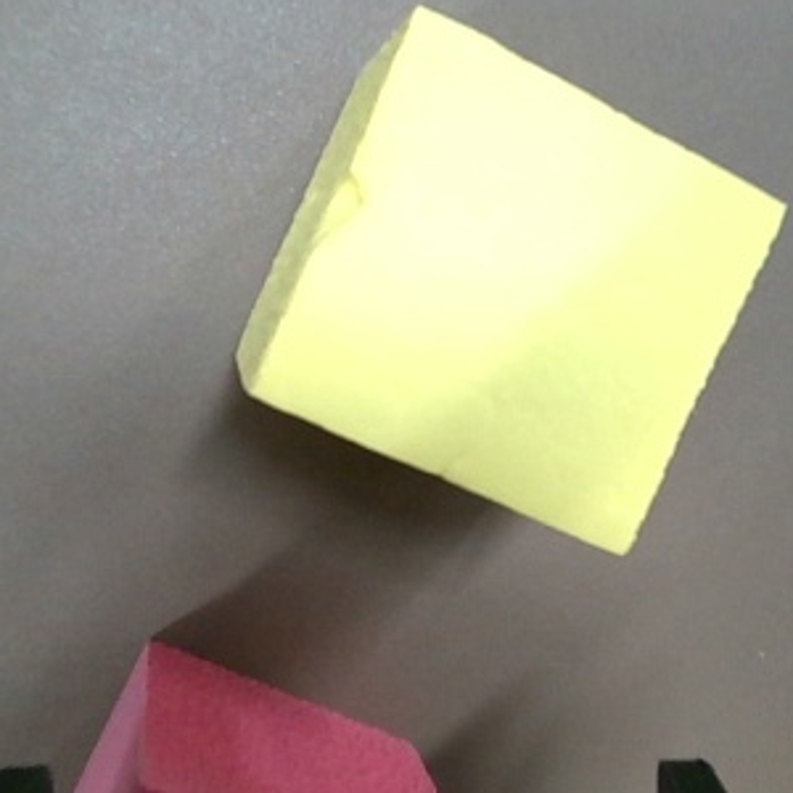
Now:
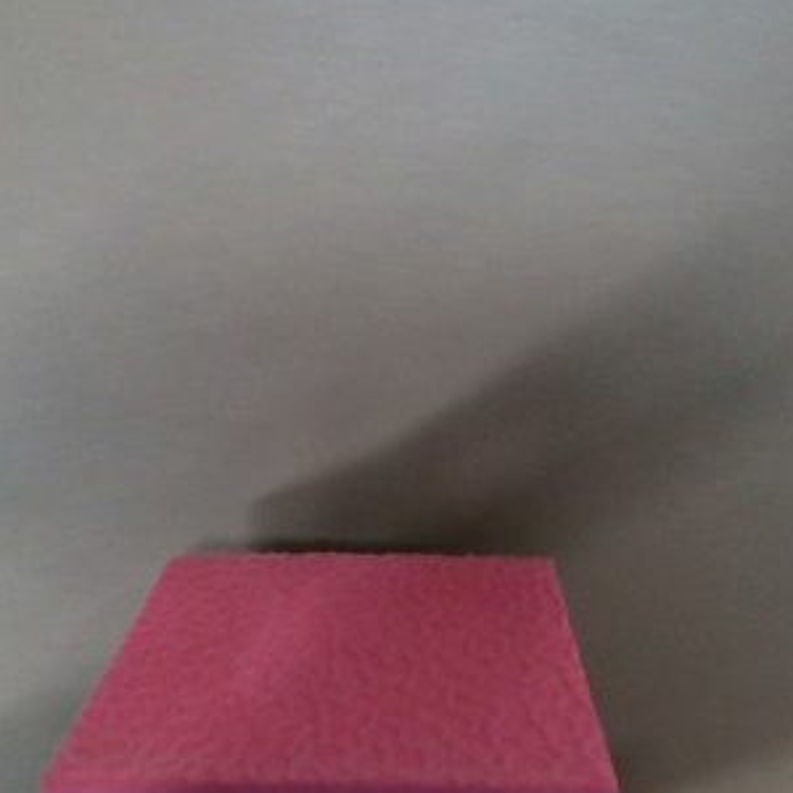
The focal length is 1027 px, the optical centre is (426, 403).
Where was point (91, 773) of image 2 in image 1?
moved
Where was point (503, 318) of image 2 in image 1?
out of view
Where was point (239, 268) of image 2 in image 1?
out of view
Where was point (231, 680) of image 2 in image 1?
moved
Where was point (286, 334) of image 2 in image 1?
out of view
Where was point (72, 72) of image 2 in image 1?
out of view
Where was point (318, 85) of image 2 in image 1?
out of view
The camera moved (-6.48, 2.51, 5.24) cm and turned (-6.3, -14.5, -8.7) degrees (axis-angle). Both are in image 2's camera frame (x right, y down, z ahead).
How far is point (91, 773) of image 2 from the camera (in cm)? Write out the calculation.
Same point in image 1: it moved, so can't triangulate
Depth: about 10.5 cm
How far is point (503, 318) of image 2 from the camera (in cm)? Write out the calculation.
Same point in image 1: out of view, so can't triangulate
Depth: about 15.8 cm
